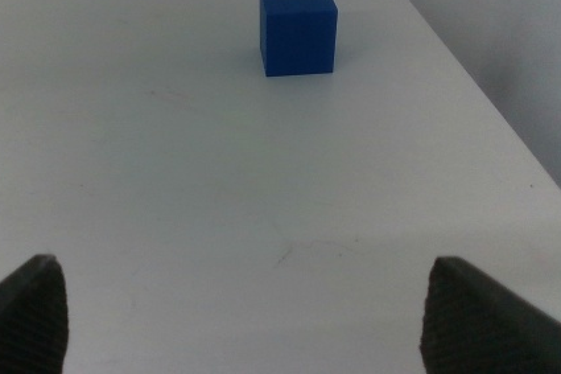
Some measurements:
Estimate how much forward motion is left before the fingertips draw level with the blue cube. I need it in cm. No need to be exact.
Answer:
33 cm
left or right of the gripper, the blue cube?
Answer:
right
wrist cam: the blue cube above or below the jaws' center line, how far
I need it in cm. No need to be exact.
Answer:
1 cm up
